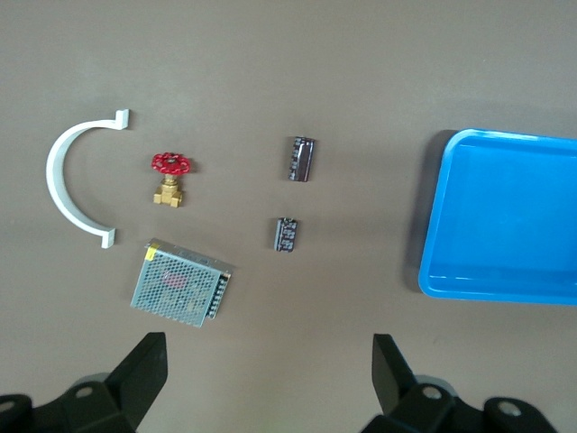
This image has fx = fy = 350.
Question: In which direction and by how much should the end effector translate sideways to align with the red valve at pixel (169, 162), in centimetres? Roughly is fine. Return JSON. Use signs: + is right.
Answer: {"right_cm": -16}

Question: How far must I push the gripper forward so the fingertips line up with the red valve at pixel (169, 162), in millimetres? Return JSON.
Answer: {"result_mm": 320}

